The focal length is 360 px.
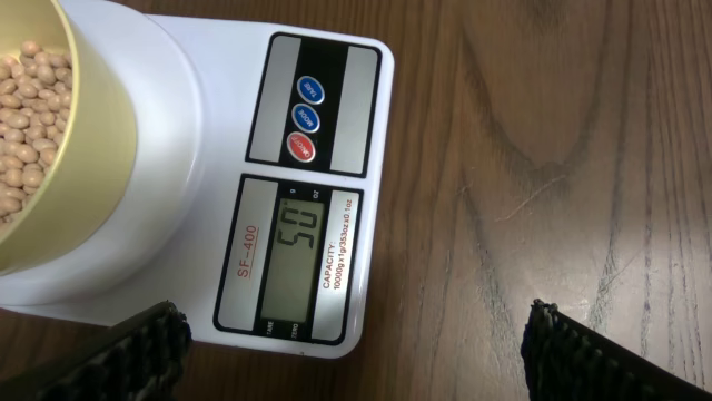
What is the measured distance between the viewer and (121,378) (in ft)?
0.244

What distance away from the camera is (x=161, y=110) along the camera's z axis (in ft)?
0.517

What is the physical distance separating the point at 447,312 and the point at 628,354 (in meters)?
0.100

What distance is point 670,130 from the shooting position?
0.177m

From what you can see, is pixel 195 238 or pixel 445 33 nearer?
pixel 195 238

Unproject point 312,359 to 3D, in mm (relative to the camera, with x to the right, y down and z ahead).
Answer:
(-22, 73, 165)

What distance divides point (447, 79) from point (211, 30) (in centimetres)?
12.3

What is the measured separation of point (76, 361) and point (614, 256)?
0.649 ft

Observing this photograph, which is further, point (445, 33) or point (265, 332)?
point (445, 33)

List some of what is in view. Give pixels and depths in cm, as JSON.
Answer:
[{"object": "bowl", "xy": [79, 178], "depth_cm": 11.4}]

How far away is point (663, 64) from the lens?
0.184m

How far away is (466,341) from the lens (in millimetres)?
163

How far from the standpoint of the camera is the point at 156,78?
161mm

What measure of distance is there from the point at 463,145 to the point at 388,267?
7.2 centimetres

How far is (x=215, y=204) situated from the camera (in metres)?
0.160

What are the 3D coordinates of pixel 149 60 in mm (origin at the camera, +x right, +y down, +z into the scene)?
(-95, -64, 163)

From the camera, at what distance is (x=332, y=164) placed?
167 millimetres
